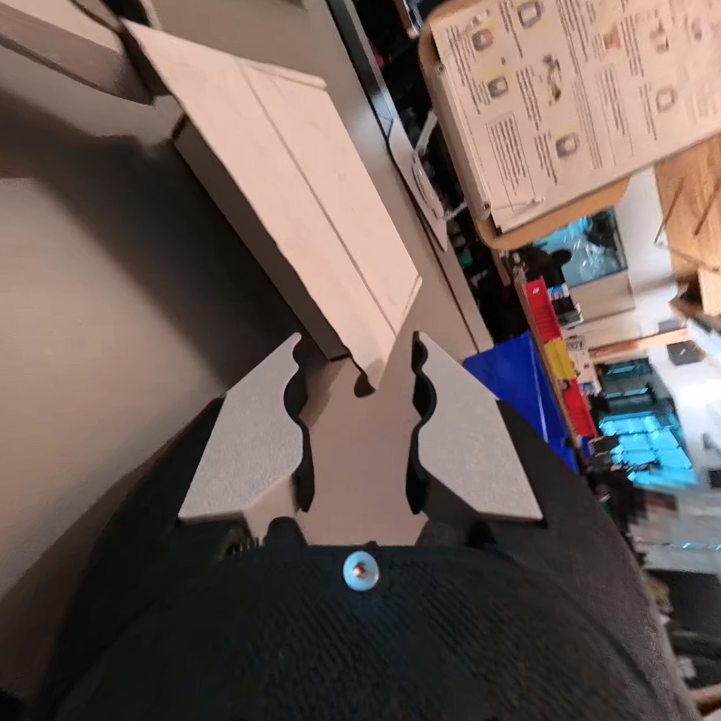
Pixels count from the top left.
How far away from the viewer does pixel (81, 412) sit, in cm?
Approximately 10.3 centimetres.
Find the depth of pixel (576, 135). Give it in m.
Roughly 0.441 metres.
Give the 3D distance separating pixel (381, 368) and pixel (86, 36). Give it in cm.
Just about 15.0 centimetres.
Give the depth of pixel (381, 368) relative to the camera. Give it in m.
Maybe 0.160 metres.
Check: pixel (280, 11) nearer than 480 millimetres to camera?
Yes.
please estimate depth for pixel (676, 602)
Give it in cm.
It's 427.9 centimetres away.
